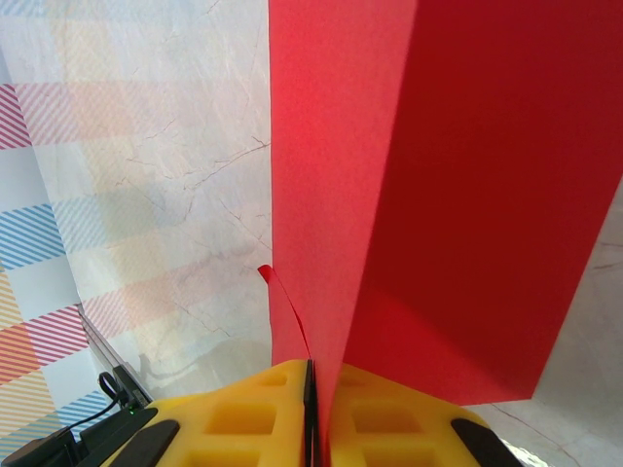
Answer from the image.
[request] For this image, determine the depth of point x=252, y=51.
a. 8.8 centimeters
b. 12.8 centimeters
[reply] b
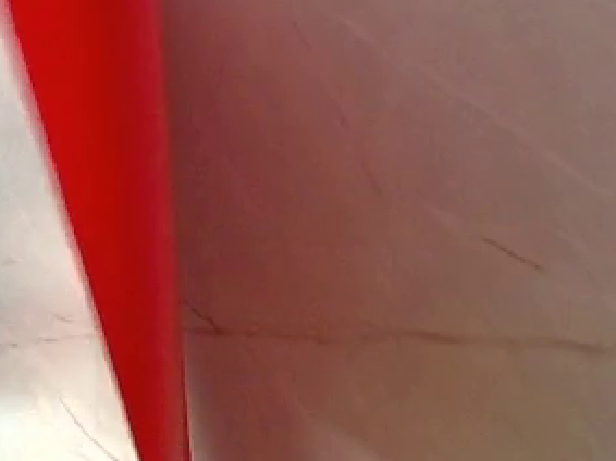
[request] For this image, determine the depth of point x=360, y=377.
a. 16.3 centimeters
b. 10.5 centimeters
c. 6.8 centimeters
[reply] b
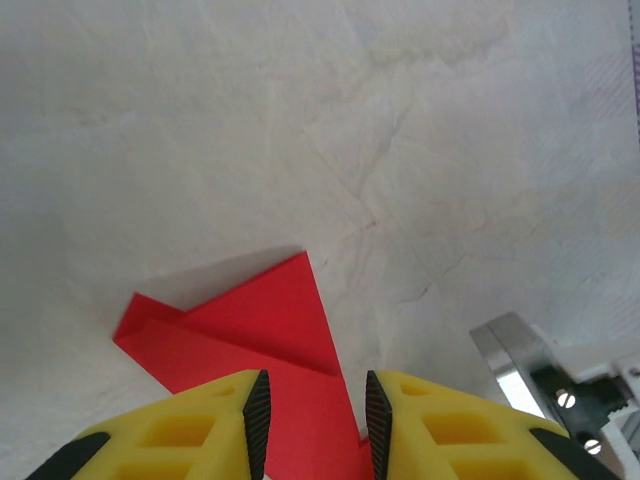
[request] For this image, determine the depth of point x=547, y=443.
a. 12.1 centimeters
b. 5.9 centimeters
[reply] b
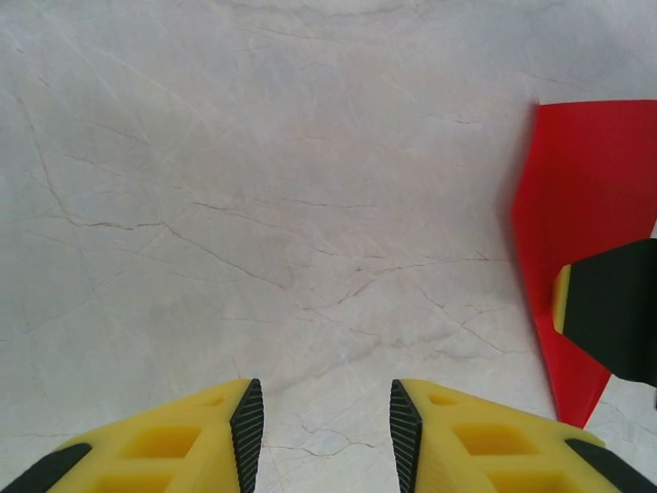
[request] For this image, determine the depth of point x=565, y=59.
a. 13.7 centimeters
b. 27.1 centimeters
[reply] b
